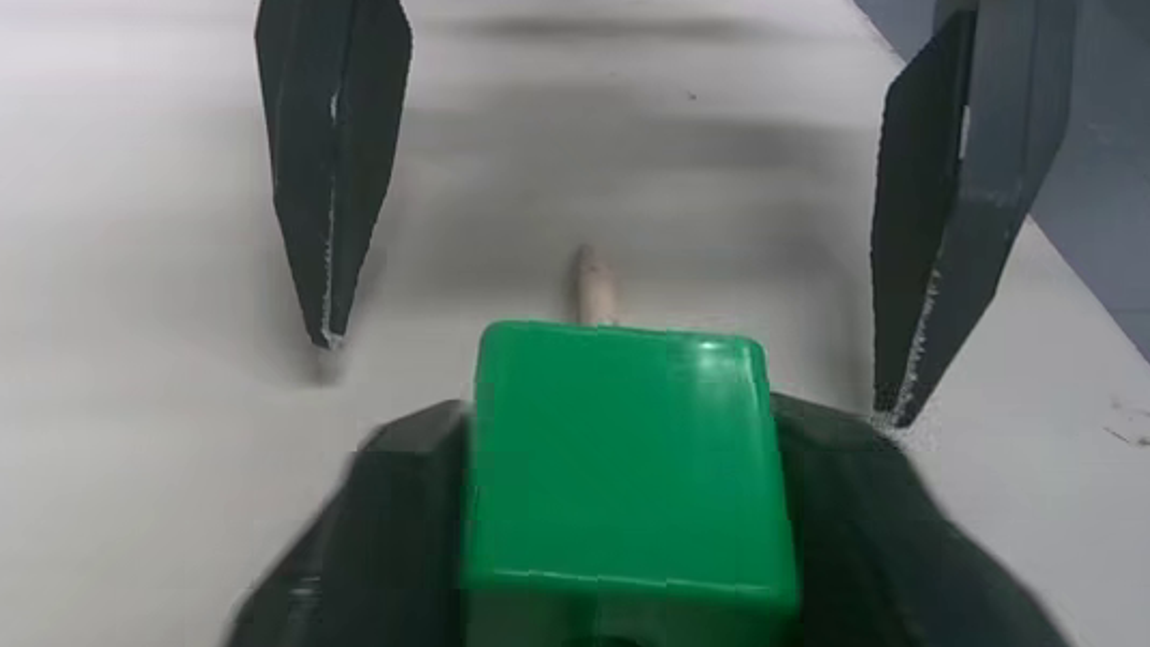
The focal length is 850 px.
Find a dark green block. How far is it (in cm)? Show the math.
Pixel: (624, 480)
Opposite edges: (467, 511), (788, 530)
Span in pixels = √((788 - 467)² + (530 - 511)²) = 322 px
True span ≈ 2.8 cm
Depth = focal length × true span / span in pixels = 850 × 2.8 / 322 = 7.4 cm
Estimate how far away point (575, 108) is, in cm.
16.1
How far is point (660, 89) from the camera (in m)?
0.17
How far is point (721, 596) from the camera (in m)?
0.07
